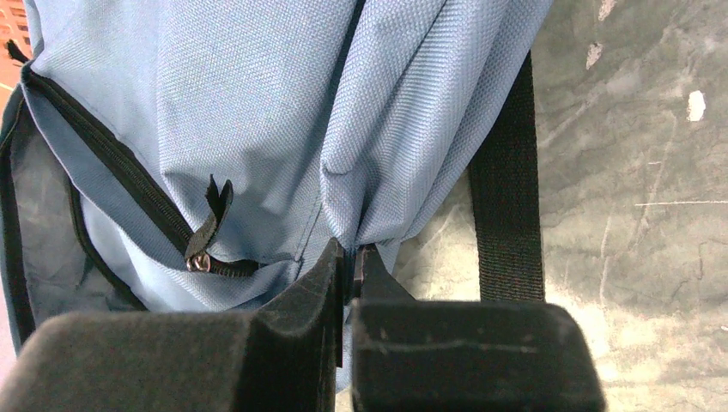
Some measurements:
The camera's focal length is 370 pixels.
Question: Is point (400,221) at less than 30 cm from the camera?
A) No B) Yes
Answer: B

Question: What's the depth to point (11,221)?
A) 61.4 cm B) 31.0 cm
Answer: B

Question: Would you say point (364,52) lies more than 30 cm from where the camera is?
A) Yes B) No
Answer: B

